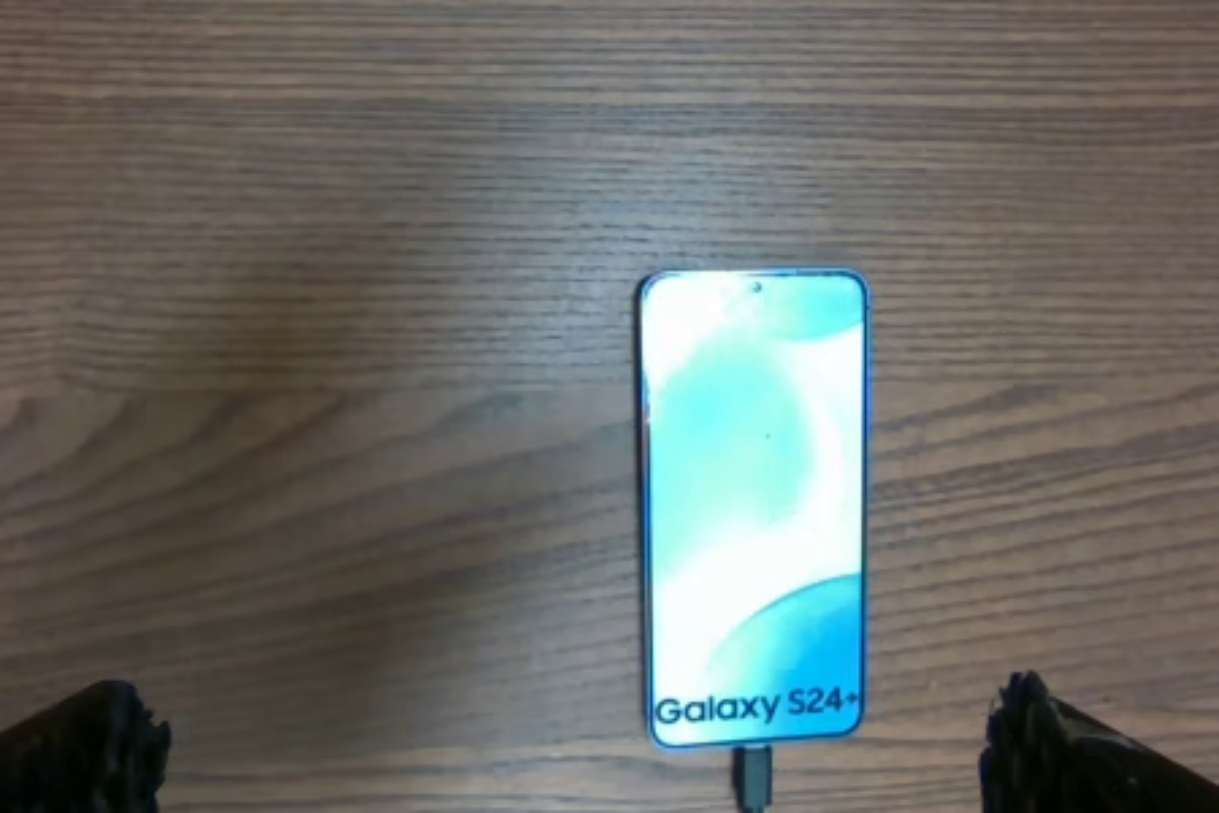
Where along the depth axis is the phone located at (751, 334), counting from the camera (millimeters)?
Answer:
284 mm
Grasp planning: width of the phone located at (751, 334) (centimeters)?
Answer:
7.5 cm
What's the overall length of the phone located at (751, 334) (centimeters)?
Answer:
15.7 cm
